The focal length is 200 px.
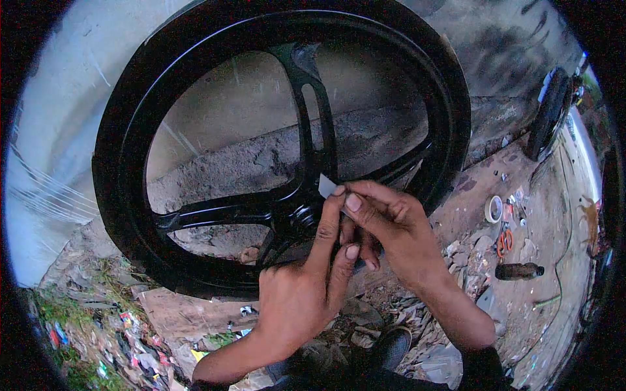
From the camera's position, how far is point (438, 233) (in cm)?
47.8

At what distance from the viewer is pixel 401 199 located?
7.39 inches

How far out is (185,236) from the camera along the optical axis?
379 millimetres

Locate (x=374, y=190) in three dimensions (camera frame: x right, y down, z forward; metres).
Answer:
(0.063, -0.006, 0.198)

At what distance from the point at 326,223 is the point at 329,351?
48.3cm

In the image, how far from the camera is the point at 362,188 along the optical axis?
20.1 centimetres

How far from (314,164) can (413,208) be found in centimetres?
18.6

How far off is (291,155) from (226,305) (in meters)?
0.441

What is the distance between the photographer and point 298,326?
0.165 metres

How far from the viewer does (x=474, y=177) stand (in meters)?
0.493

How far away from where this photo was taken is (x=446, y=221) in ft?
1.574

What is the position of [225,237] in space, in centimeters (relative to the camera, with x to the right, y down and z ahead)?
(-21.6, 10.2, 45.4)

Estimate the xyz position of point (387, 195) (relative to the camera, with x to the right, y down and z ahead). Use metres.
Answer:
(0.075, -0.001, 0.193)

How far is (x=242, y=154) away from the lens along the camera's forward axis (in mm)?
291

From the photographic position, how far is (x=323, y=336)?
0.462 meters
